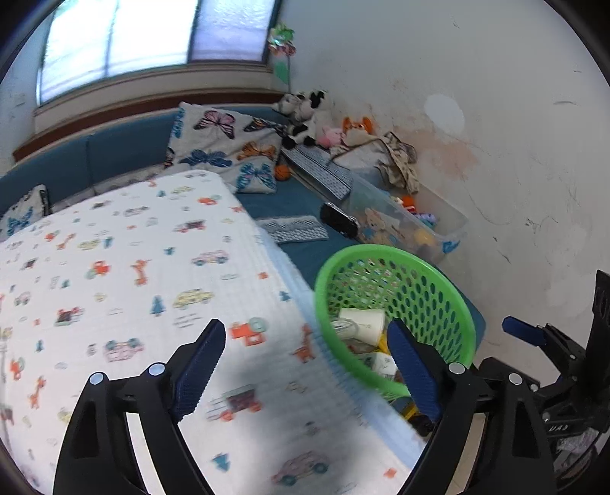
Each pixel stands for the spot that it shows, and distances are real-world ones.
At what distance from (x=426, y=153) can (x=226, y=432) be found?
1.04 meters

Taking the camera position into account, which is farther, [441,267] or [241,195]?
[241,195]

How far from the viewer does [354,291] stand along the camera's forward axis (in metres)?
0.44

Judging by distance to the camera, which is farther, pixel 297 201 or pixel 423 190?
pixel 297 201

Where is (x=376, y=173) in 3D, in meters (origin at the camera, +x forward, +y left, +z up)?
(0.873, -0.289, 0.344)

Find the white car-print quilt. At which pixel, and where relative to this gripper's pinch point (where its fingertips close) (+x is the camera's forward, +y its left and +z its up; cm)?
(114,266), offset (13.0, 27.8, 2.4)

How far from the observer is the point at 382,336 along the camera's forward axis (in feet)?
1.35

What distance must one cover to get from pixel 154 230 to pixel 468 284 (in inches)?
40.72

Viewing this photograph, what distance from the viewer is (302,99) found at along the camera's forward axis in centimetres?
114.2

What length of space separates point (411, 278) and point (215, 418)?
1.278ft

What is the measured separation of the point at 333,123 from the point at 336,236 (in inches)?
26.67

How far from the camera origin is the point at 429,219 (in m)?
0.81

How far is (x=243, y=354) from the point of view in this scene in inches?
8.88

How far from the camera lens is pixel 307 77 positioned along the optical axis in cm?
120.1

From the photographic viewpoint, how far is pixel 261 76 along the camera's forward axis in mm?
1496

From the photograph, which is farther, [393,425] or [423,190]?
[423,190]

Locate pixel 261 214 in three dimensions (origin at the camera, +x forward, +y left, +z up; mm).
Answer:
(935, 175, 181)

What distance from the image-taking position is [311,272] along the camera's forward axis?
2.433ft
